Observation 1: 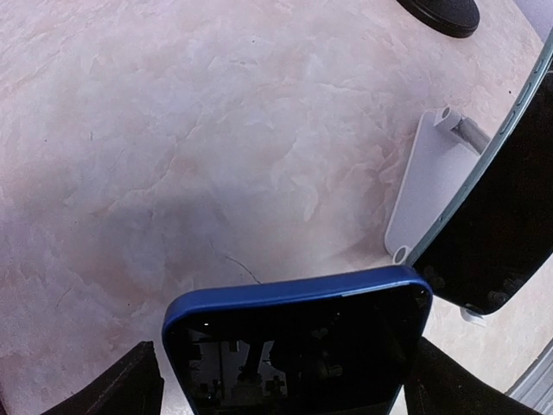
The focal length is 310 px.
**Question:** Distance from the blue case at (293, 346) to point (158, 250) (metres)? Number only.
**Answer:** 0.109

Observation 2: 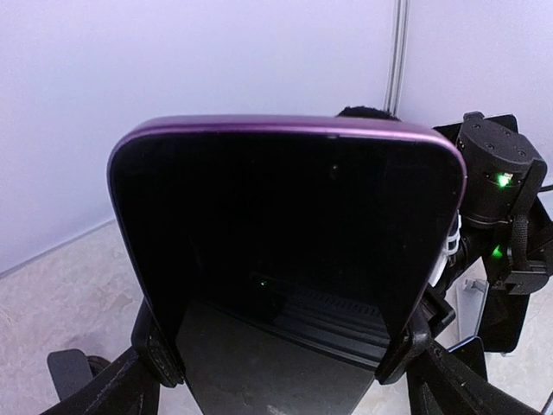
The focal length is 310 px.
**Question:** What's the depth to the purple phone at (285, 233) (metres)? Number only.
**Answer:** 0.069

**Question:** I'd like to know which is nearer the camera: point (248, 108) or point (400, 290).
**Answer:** point (400, 290)

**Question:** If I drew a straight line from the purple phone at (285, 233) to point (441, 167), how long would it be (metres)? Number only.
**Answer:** 0.037

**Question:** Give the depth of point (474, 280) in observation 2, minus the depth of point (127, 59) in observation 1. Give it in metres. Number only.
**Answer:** 0.204

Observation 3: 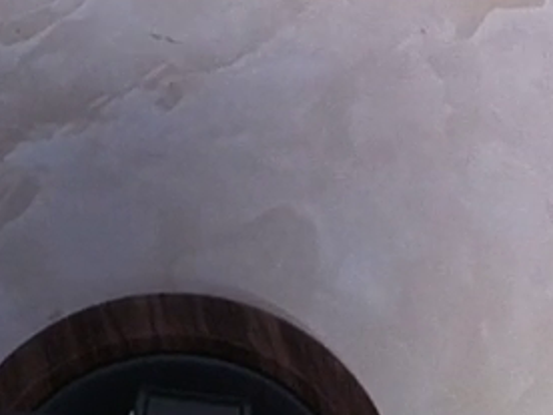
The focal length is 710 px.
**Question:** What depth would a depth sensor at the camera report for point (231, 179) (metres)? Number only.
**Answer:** 0.144

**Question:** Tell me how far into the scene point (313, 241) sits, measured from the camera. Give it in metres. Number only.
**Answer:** 0.145

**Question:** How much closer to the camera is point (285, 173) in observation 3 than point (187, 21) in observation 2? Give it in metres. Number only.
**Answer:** 0.295

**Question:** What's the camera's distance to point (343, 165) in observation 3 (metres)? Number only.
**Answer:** 0.149

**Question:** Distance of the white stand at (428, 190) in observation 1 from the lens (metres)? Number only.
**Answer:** 0.182

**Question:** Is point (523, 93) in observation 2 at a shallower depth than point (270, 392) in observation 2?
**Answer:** no

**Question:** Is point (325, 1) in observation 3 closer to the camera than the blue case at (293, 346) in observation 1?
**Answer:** no

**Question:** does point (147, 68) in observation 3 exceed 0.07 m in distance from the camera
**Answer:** yes

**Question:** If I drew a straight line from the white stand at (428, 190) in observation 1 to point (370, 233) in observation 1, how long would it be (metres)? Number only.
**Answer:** 0.050

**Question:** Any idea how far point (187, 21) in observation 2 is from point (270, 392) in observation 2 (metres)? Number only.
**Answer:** 0.539

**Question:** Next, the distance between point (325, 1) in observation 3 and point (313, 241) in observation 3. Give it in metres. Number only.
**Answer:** 0.054

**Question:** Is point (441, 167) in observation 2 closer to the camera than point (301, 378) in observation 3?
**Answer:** yes

